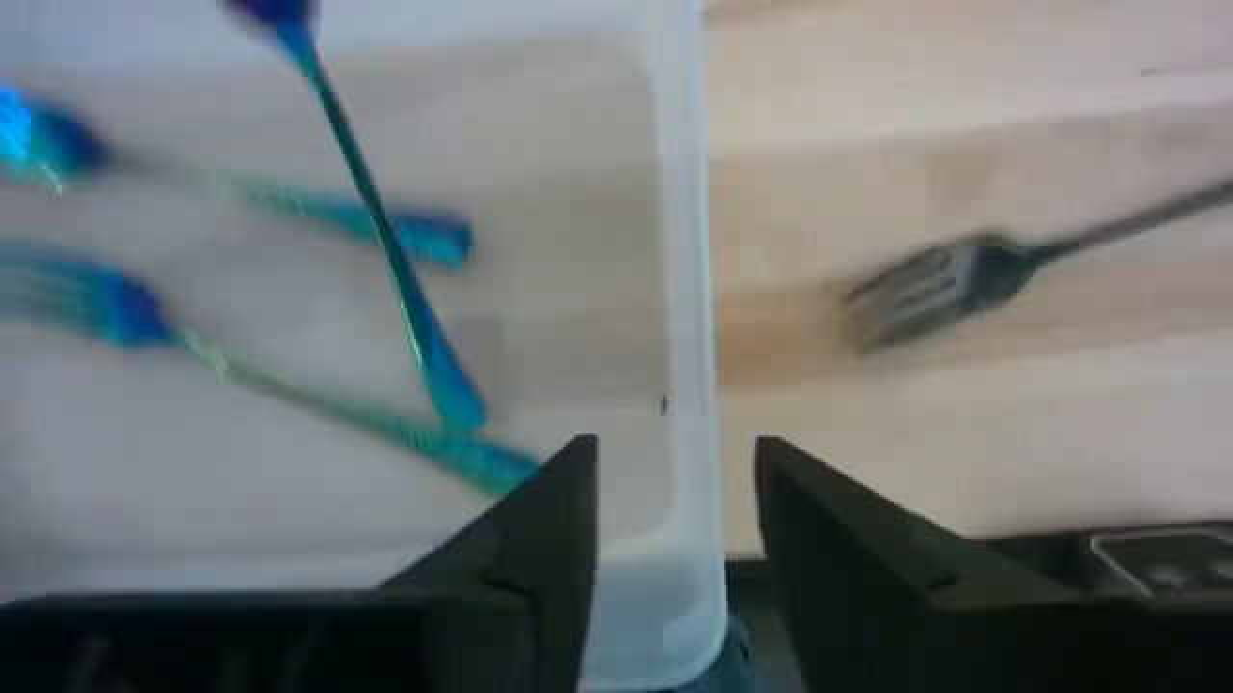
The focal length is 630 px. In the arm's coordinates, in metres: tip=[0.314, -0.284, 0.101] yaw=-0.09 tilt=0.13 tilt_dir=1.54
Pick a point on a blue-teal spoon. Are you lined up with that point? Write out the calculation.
Blue-teal spoon: at (444, 382)
Spot straight below the gripper: (655, 339)
Gap right in the image ≈ -0.074 m
Gap up in the image ≈ -0.016 m
Image right, in the arm's axes = (cos(yaw), sin(yaw)) = (cos(-0.09), sin(-0.09)) = (0.996, -0.090)
Image up, in the arm's axes = (-sin(yaw), cos(yaw)) = (0.090, 0.996)
Move = gap right · image right + gap up · image up = -0.074 · (0.996, -0.090) + (-0.016) · (0.090, 0.996) = (-0.075, -0.009) m
Target = tip + move = (0.314, -0.284) + (-0.075, -0.009) = (0.239, -0.293) m
Length of the move = √((-0.075)² + (-0.009)²) = 0.076 m
Lined up (within 0.02 m)? 0.076 ≥ 0.02, so no
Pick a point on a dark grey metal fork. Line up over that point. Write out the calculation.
Dark grey metal fork: at (960, 278)
Spot straight below the gripper: (655, 339)
Gap right in the image ≈ 0.102 m
Gap up in the image ≈ 0.021 m
Image right, in the arm's axes = (cos(yaw), sin(yaw)) = (cos(-0.09), sin(-0.09)) = (0.996, -0.090)
Image up, in the arm's axes = (-sin(yaw), cos(yaw)) = (0.090, 0.996)
Move = gap right · image right + gap up · image up = 0.102 · (0.996, -0.090) + 0.021 · (0.090, 0.996) = (0.103, 0.012) m
Target = tip + move = (0.314, -0.284) + (0.103, 0.012) = (0.417, -0.272) m
Length of the move = √(0.103² + 0.012²) = 0.104 m
Lined up already (within 0.02 m)? 0.104 ≥ 0.02, so no
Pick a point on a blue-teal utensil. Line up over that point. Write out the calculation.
Blue-teal utensil: at (66, 291)
Spot straight below the gripper: (655, 339)
Gap right in the image ≈ -0.206 m
Gap up in the image ≈ 0.016 m
Image right, in the arm's axes = (cos(yaw), sin(yaw)) = (cos(-0.09), sin(-0.09)) = (0.996, -0.090)
Image up, in the arm's axes = (-sin(yaw), cos(yaw)) = (0.090, 0.996)
Move = gap right · image right + gap up · image up = -0.206 · (0.996, -0.090) + 0.016 · (0.090, 0.996) = (-0.204, 0.034) m
Target = tip + move = (0.314, -0.284) + (-0.204, 0.034) = (0.110, -0.250) m
Length of the move = √((-0.204)² + 0.034²) = 0.207 m
Lined up already (within 0.02 m)? 0.207 ≥ 0.02, so no
